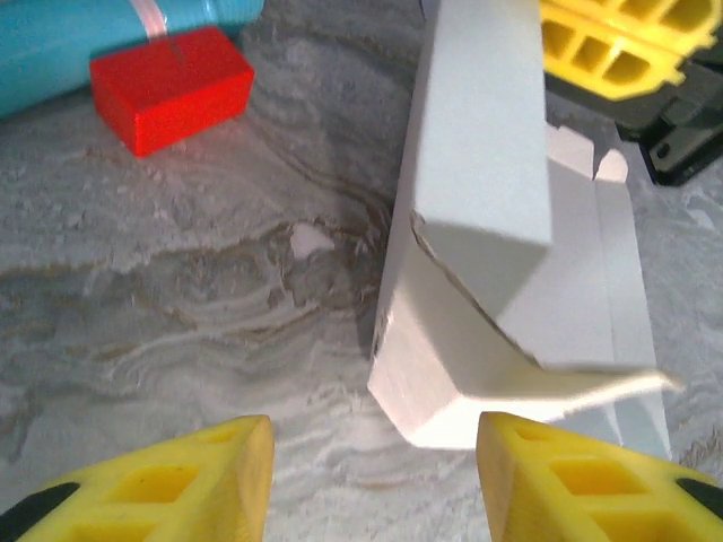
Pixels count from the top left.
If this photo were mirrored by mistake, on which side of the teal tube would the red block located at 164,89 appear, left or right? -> left
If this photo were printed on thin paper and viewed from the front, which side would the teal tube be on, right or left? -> left
